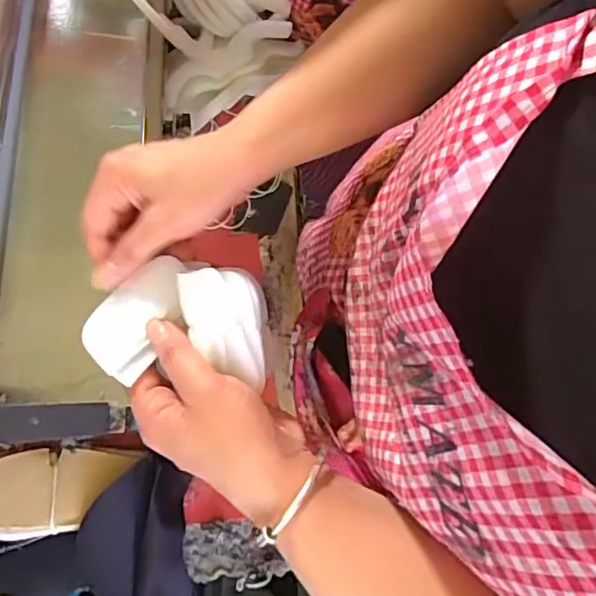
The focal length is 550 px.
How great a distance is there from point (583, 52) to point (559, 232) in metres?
0.06

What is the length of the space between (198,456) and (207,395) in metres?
0.03

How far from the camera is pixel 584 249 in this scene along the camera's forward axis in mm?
189

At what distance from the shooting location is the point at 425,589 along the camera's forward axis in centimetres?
30.0

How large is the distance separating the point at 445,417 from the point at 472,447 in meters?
0.02

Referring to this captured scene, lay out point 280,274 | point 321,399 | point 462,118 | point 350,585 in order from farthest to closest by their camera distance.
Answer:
point 280,274 → point 321,399 → point 350,585 → point 462,118

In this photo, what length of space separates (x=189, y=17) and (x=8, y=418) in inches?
17.11

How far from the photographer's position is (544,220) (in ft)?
0.64

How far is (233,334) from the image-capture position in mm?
330

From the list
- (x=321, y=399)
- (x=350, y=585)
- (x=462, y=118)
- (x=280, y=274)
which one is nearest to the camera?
(x=462, y=118)

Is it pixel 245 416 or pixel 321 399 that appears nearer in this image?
pixel 245 416

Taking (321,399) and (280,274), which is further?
(280,274)

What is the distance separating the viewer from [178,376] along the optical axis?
323 mm

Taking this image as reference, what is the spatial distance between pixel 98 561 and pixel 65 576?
31 mm

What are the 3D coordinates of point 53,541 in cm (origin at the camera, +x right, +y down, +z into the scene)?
(-22.4, 21.1, 53.5)

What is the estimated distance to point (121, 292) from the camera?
35.0 centimetres

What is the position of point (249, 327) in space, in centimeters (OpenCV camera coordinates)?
(-3.0, 1.4, 33.4)

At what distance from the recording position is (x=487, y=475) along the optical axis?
22.3cm

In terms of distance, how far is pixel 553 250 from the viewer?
0.20 m

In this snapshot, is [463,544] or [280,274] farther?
[280,274]

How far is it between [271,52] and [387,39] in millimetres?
327

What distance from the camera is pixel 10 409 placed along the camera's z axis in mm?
330

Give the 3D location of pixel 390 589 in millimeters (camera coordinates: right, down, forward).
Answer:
(42, 132, 300)
